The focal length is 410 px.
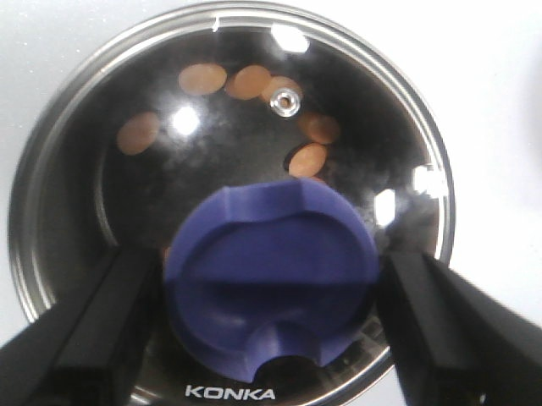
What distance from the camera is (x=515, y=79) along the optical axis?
0.274m

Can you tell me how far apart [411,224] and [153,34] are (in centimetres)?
12.7

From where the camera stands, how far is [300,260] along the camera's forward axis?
4.51 inches

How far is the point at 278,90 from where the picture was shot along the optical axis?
232 mm

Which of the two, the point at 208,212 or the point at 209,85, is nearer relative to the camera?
the point at 208,212

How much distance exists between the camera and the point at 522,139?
0.925 feet

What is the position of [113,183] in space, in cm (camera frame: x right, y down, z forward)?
(-8.6, 0.0, 22.6)

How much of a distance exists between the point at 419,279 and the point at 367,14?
0.195 meters

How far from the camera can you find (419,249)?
0.179 metres

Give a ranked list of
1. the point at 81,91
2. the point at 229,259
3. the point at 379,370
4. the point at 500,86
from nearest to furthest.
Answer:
the point at 229,259, the point at 81,91, the point at 379,370, the point at 500,86

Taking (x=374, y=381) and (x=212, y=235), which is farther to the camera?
(x=374, y=381)

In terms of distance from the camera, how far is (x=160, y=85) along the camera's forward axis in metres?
0.220

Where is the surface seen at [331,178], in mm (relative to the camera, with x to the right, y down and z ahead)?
(35, -4, 242)

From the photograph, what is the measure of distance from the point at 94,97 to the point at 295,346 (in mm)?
108

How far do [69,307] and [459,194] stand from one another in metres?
0.258

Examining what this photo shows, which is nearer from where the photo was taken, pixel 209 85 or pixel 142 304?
pixel 142 304

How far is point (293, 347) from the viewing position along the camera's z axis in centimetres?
11.1

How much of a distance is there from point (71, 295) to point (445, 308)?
3.01 inches

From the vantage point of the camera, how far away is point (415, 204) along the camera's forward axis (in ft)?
0.579

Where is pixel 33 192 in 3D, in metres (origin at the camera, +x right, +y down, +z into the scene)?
(-0.083, 0.003, 0.146)

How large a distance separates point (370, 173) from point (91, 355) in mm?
172

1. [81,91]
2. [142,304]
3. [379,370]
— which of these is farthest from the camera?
[379,370]

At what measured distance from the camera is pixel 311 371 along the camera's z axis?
17.7 centimetres
